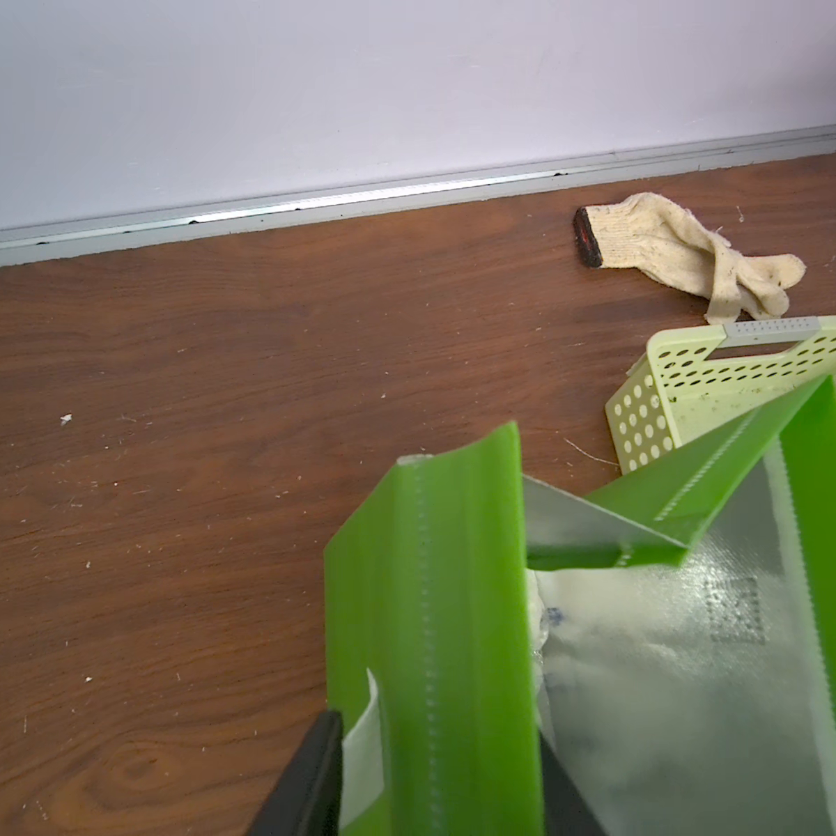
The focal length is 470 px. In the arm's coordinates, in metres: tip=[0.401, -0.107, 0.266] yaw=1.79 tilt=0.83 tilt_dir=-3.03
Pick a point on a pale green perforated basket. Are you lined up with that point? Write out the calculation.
Pale green perforated basket: pixel (694, 378)
Going straight down, the gripper lands at: (371, 664)
Offset right in the picture: about 0.258 m
Offset up in the picture: about 0.202 m
Picture right, in the arm's axes = (cos(yaw), sin(yaw)) = (cos(1.79), sin(1.79)) = (-0.217, 0.976)
Picture up, in the arm's axes = (-sin(yaw), cos(yaw)) = (-0.976, -0.217)
Move = offset right * picture right + offset up * picture up = 0.258 * (-0.217, 0.976) + 0.202 * (-0.976, -0.217) = (-0.253, 0.208) m
Goal = tip + move = (0.401, -0.107) + (-0.253, 0.208) = (0.148, 0.101) m
Distance to move = sqrt((-0.253)^2 + 0.208^2) = 0.328 m
Lined up (within 0.02 m)? 0.328 >= 0.02, so no
